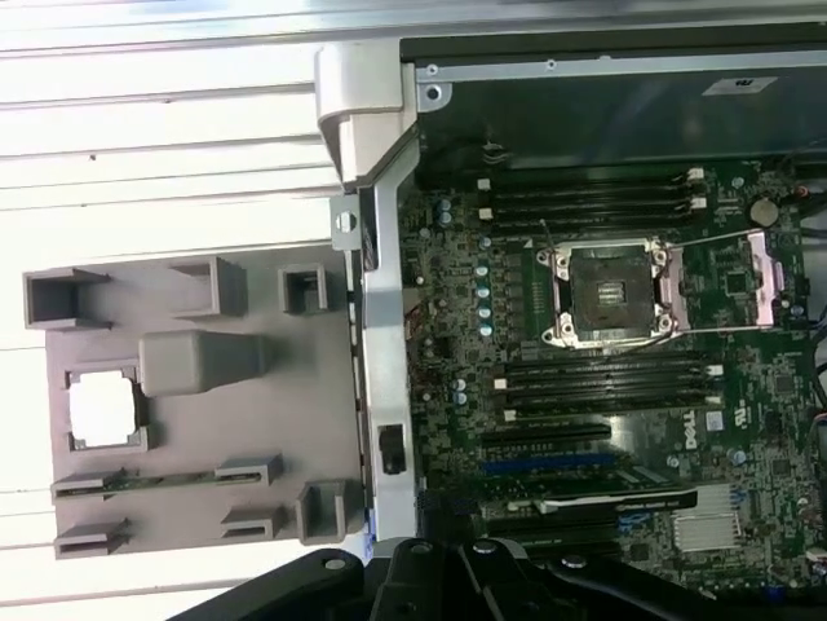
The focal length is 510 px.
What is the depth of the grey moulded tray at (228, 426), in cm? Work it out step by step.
Physical size ≈ 20.2 cm
Edges: (182, 258), (207, 545)
Apparent size = √((207 - 182)² + (545 - 258)²) = 288 px
Depth = focal length · physical size / apparent size = 510 · 20.2 / 288 = 35.8 cm
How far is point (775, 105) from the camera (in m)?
0.281
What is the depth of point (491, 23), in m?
0.386
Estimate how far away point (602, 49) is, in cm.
21.4
